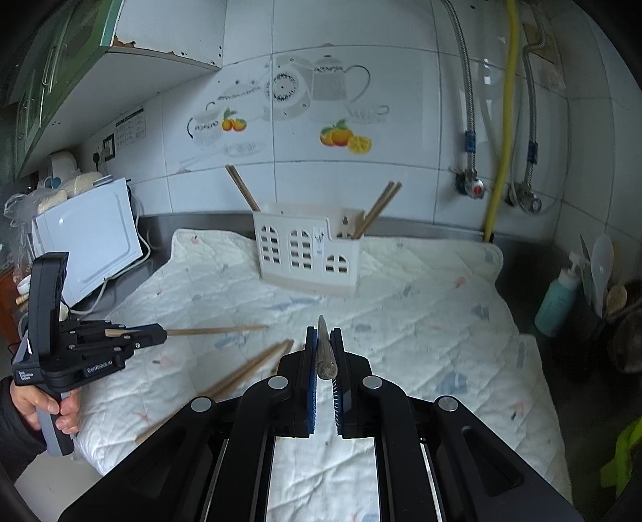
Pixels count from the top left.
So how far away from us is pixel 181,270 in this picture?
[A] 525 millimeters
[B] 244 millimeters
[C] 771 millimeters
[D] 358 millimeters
[A] 525 millimeters
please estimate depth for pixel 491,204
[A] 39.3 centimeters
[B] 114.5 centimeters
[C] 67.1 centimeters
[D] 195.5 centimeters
[A] 39.3 centimeters
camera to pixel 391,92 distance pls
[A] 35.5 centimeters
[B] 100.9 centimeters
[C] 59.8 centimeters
[A] 35.5 centimeters
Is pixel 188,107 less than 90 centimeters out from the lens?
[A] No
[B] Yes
[B] Yes
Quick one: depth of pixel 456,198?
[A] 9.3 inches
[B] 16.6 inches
[B] 16.6 inches
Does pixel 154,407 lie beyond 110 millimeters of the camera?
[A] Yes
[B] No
[A] Yes
